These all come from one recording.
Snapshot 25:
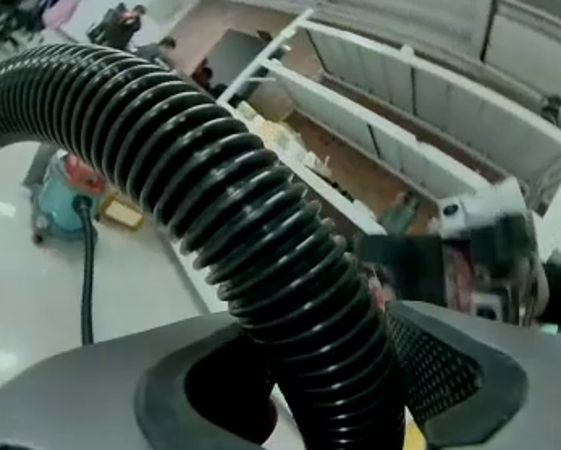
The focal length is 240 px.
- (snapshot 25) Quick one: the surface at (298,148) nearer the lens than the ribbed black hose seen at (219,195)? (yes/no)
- No
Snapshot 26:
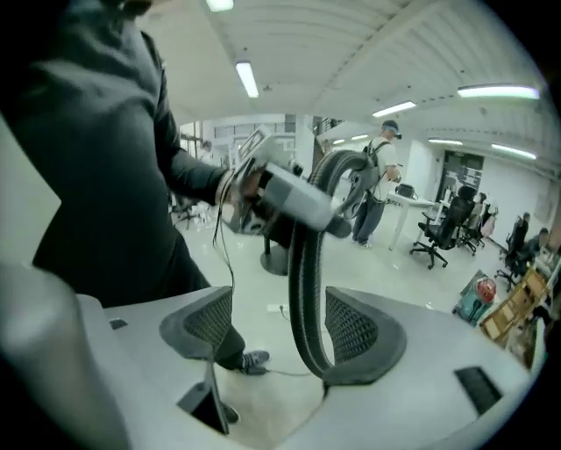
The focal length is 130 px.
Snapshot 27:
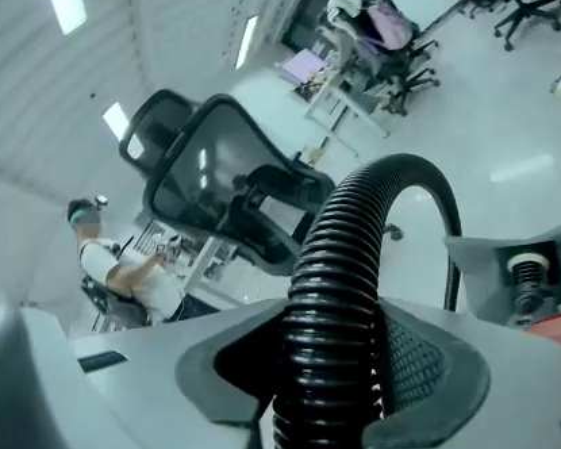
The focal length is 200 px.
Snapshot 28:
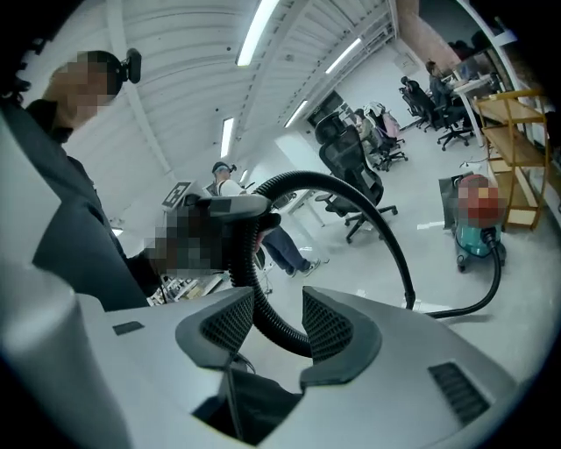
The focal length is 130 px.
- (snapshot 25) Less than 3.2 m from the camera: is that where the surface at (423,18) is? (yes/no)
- Yes
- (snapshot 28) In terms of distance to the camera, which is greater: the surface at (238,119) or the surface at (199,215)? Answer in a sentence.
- The surface at (238,119) is more distant.
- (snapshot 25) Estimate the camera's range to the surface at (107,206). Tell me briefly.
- About 1.44 m.
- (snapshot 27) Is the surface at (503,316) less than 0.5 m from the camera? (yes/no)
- Yes
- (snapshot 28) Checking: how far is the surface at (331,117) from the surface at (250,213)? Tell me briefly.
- roughly 1.10 m
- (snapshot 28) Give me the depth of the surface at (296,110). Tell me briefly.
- Approximately 3.33 m.
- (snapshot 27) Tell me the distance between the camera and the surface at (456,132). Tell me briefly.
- Estimated at 0.81 m.
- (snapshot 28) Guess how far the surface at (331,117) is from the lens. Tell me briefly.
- About 0.80 m.
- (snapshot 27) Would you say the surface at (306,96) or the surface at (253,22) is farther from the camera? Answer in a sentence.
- The surface at (253,22) is the farther one.
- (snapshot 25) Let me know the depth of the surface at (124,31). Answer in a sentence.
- That's 2.07 m.
